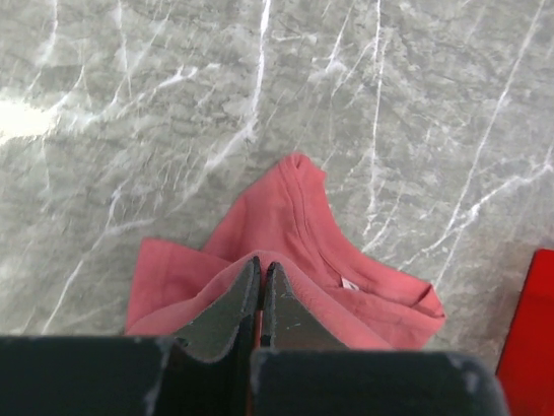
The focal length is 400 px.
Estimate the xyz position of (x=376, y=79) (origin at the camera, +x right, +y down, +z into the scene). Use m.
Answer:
(0.081, -0.103, 0.323)

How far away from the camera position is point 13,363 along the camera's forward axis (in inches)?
1.26

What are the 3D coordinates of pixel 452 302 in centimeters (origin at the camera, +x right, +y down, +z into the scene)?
(18.2, 9.9, 40.6)

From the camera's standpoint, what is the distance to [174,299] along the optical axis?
0.26 m

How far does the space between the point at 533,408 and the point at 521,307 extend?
11.0cm

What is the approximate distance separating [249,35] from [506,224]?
349 millimetres

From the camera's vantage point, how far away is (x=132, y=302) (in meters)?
0.25

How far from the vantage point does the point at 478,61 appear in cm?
37.9

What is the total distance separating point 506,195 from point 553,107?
0.12 meters

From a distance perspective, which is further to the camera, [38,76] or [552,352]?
[552,352]

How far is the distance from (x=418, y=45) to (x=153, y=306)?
297mm

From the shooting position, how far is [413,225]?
0.36m

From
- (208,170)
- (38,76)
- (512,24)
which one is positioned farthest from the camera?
(512,24)

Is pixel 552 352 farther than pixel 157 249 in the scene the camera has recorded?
Yes

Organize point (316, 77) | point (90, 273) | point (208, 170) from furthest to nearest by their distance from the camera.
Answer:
point (316, 77) > point (208, 170) > point (90, 273)

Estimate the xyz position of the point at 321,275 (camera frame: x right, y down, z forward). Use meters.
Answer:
(0.035, 0.053, 0.311)

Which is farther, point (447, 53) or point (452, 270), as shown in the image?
point (452, 270)

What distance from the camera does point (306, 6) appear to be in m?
0.28

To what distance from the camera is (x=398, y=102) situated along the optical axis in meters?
0.34

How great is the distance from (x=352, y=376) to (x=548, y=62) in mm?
529

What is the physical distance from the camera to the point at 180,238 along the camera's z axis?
0.852 ft

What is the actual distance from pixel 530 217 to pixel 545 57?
178mm

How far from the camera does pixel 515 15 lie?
0.40 m
